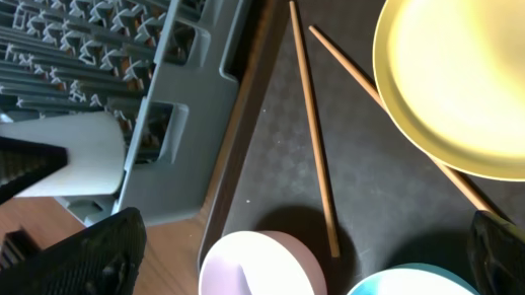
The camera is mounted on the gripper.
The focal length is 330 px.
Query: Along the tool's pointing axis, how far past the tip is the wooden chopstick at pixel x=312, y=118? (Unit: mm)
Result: 204mm in the pointing direction.
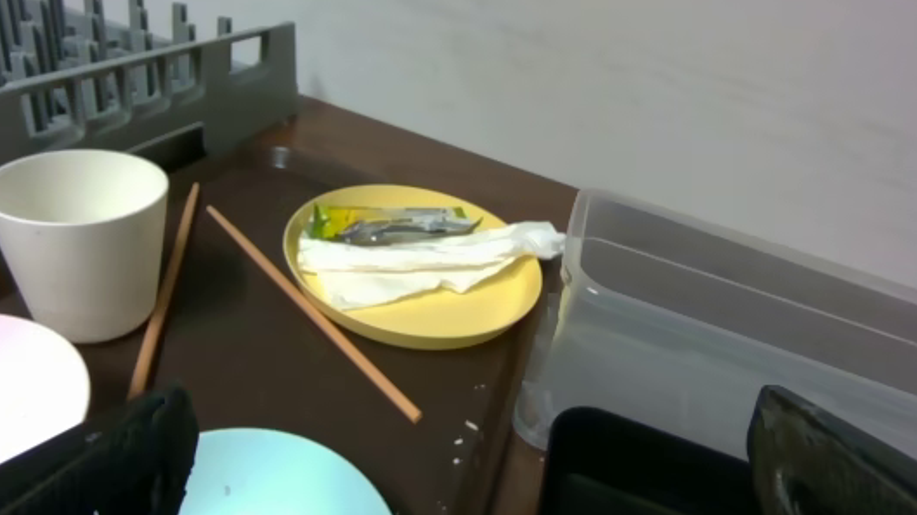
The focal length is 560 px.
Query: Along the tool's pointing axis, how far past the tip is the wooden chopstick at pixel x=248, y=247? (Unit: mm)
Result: 273mm in the pointing direction.
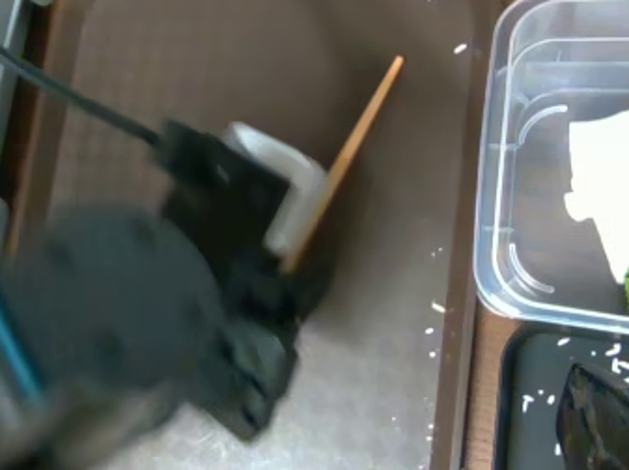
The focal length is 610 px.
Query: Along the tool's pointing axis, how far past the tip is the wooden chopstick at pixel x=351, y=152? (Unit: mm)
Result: 265mm in the pointing direction.
